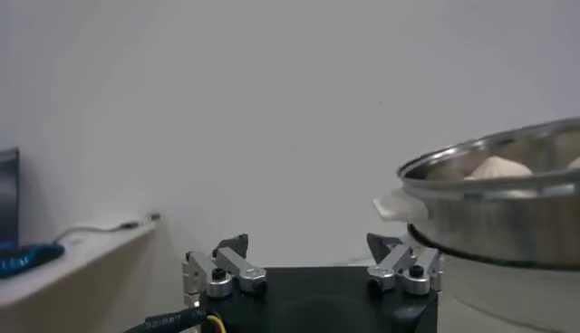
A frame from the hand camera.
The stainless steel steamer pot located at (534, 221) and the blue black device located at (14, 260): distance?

approx 0.640 meters

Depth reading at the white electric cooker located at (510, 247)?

It's 0.233 meters away.

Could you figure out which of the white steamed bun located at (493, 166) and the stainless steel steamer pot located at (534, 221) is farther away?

Farther: the white steamed bun

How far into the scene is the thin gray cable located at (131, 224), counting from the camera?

Roughly 0.622 meters from the viewpoint.

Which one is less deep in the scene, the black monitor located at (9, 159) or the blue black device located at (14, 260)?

The blue black device, it seems.

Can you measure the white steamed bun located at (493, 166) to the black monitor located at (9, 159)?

Best guess: 0.921 meters.

